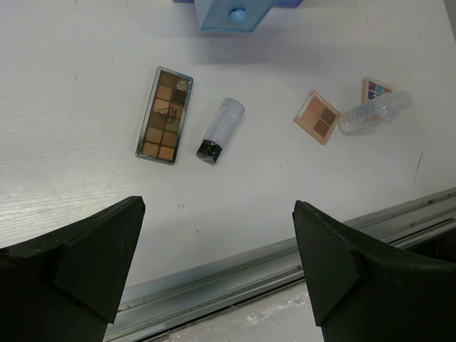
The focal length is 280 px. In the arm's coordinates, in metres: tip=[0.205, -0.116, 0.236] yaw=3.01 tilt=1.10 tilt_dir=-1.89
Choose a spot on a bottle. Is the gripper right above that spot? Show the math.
Bottle: pixel (385, 108)
Spot straight below the gripper: (161, 217)
Gap right in the image ~ 0.298 m
Gap up in the image ~ 0.160 m
Image right, in the arm's axes = (cos(yaw), sin(yaw)) = (cos(3.01), sin(3.01)) = (-0.991, 0.131)
Image up, in the arm's axes = (-sin(yaw), cos(yaw)) = (-0.131, -0.991)
Move = gap right * image right + gap up * image up = 0.298 * (-0.991, 0.131) + 0.160 * (-0.131, -0.991) = (-0.316, -0.120) m
New position = tip + move = (0.205, -0.116) + (-0.316, -0.120) = (-0.111, -0.236) m
Distance to move = sqrt((-0.316)**2 + (-0.120)**2) = 0.338 m
Lined up (within 0.02 m)? 0.338 >= 0.02, so no
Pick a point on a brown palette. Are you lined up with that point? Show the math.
Brown palette: pixel (317, 117)
Spot straight below the gripper: (161, 217)
Gap right in the image ~ 0.245 m
Gap up in the image ~ 0.170 m
Image right, in the arm's axes = (cos(yaw), sin(yaw)) = (cos(3.01), sin(3.01)) = (-0.991, 0.131)
Image up, in the arm's axes = (-sin(yaw), cos(yaw)) = (-0.131, -0.991)
Move = gap right * image right + gap up * image up = 0.245 * (-0.991, 0.131) + 0.170 * (-0.131, -0.991) = (-0.265, -0.136) m
New position = tip + move = (0.205, -0.116) + (-0.265, -0.136) = (-0.060, -0.252) m
Distance to move = sqrt((-0.265)**2 + (-0.136)**2) = 0.298 m
Lined up (within 0.02 m)? 0.298 >= 0.02, so no
